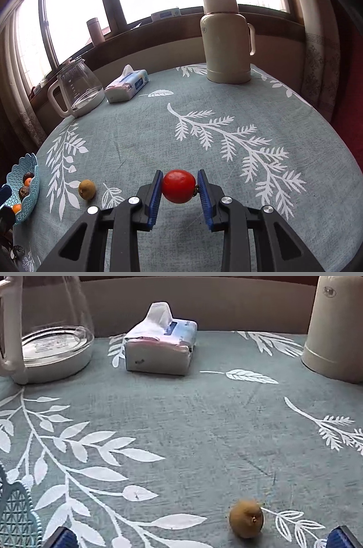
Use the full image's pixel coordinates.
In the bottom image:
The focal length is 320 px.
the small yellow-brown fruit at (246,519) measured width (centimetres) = 2.7
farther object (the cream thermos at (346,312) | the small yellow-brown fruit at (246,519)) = cream thermos
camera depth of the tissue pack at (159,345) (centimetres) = 42.3
